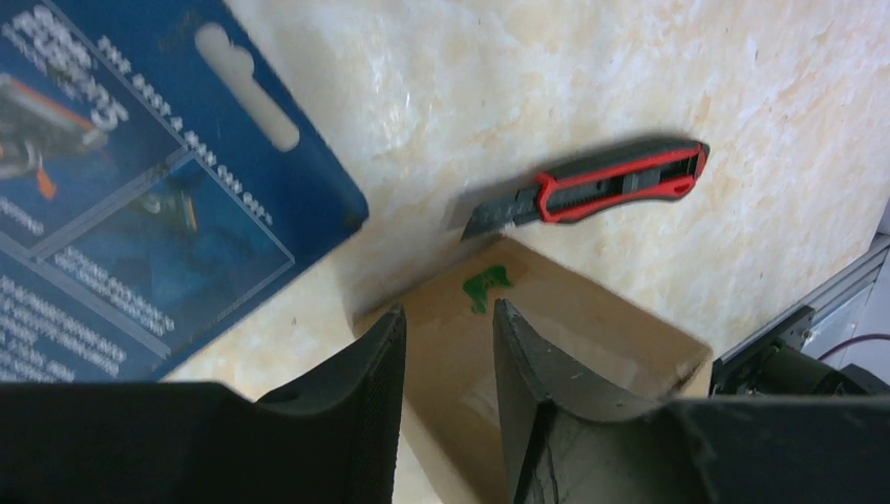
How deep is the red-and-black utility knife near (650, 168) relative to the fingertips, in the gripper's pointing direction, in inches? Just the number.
4.9
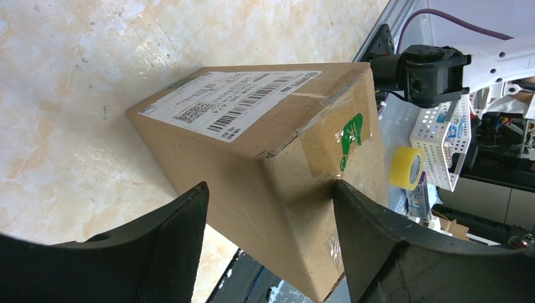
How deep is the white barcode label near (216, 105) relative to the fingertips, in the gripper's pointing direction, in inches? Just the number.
2.3
